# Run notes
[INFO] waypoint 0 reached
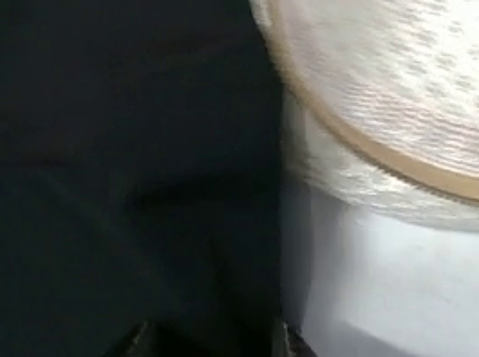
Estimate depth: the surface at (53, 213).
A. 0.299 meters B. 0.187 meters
B. 0.187 meters
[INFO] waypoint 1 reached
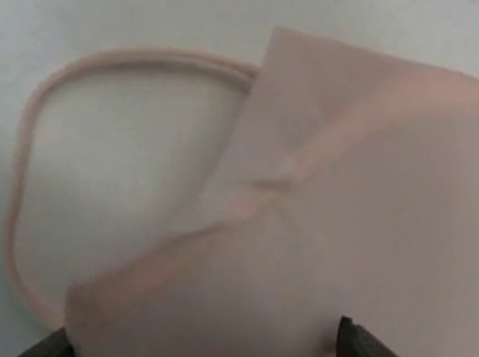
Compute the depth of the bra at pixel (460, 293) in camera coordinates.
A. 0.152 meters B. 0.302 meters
A. 0.152 meters
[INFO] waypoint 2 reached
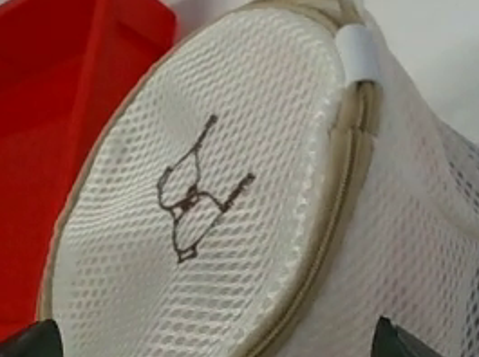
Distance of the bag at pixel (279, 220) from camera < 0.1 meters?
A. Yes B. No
B. No
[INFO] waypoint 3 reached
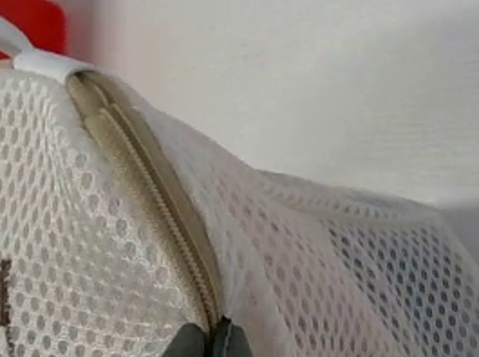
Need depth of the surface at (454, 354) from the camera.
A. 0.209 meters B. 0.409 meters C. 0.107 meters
A. 0.209 meters
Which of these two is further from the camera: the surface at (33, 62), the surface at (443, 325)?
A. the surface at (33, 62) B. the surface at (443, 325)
B. the surface at (443, 325)
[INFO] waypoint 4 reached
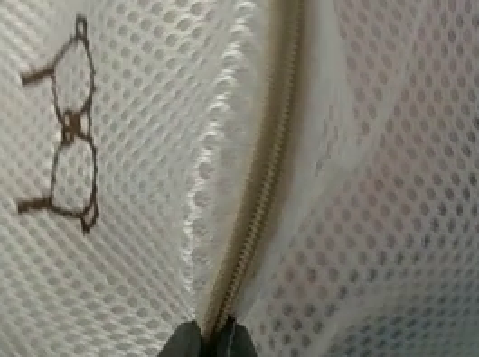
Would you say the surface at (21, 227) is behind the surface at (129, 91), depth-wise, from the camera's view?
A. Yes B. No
A. Yes
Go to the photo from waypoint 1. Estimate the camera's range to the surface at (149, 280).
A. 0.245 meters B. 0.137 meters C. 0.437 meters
B. 0.137 meters
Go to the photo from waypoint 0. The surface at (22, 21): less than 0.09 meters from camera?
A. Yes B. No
B. No
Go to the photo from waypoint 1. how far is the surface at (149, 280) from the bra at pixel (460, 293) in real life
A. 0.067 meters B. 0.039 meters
A. 0.067 meters
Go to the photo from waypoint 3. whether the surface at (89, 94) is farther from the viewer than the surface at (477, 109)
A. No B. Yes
A. No
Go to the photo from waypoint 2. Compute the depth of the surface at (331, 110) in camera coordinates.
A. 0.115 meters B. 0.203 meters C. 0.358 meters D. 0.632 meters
B. 0.203 meters
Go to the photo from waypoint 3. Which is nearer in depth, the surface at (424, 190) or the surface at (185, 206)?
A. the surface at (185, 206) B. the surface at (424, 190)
A. the surface at (185, 206)
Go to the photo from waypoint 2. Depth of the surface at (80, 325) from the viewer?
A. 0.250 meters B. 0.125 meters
A. 0.250 meters
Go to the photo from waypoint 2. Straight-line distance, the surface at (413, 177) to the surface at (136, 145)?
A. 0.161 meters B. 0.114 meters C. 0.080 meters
B. 0.114 meters
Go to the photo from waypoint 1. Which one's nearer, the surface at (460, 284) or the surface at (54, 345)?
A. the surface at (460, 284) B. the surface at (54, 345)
B. the surface at (54, 345)
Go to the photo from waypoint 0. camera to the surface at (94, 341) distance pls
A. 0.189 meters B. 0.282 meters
A. 0.189 meters
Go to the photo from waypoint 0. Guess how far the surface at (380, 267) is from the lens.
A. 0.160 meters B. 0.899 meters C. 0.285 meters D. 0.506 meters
A. 0.160 meters
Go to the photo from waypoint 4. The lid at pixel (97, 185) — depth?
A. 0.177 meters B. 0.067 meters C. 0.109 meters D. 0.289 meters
A. 0.177 meters
